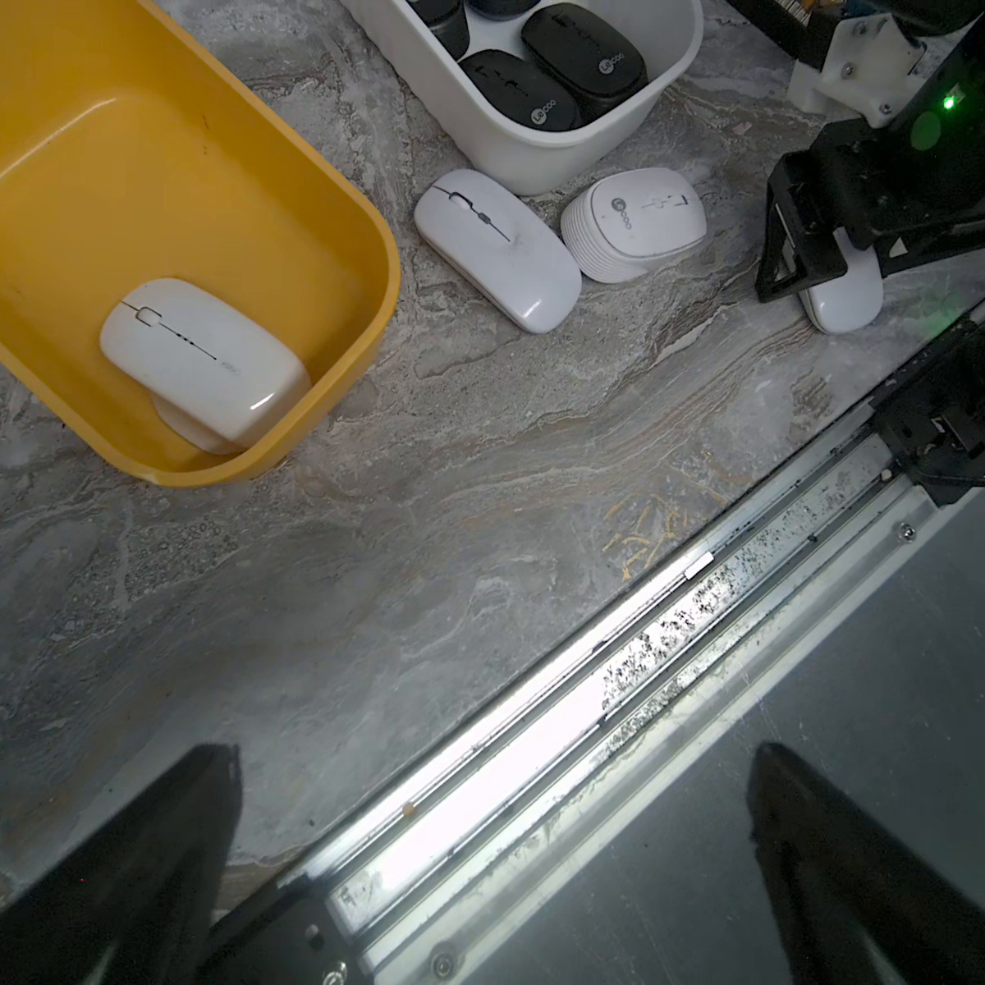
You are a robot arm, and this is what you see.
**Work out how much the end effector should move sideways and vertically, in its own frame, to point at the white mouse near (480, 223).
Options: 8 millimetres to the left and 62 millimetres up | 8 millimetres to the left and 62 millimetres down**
8 millimetres to the left and 62 millimetres up

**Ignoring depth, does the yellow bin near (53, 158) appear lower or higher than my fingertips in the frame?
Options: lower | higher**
higher

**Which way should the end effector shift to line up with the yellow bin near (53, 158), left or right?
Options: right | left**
left

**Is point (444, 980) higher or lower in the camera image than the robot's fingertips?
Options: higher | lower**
lower

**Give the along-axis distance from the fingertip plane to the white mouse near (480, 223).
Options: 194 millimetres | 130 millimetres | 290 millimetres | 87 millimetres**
290 millimetres

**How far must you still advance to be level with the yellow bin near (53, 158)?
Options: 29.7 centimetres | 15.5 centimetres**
29.7 centimetres

